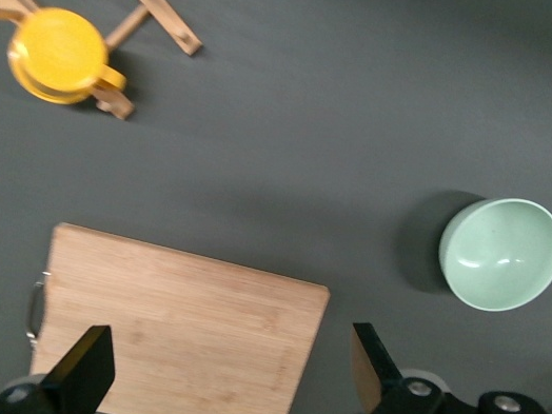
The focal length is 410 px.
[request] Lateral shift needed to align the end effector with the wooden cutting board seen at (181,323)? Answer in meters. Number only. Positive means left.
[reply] 0.086
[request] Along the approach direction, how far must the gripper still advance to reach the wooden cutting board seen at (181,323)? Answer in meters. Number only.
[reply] 0.329
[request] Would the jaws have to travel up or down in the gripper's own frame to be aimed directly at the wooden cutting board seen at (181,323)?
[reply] down
